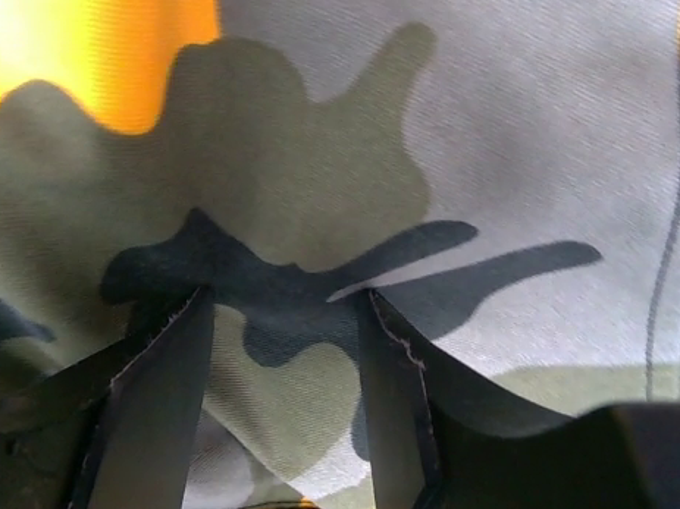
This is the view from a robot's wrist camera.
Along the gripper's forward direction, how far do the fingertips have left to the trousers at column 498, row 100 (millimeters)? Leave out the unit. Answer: 15
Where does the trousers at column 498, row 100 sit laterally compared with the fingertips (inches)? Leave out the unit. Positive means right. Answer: +1.8
